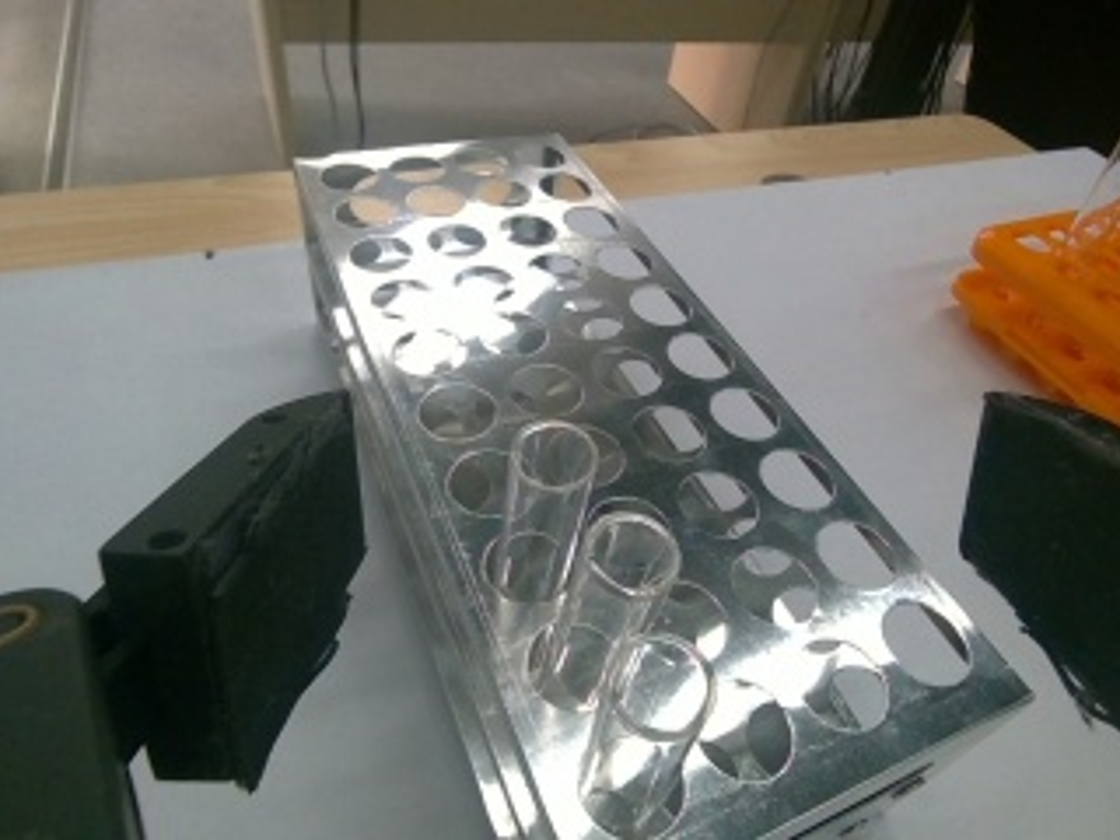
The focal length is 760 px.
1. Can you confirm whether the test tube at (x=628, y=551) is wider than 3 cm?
no
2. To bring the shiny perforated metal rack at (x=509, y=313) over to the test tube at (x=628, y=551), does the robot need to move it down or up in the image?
down
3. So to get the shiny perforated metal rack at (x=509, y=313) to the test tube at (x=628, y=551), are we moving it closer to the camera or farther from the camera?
closer
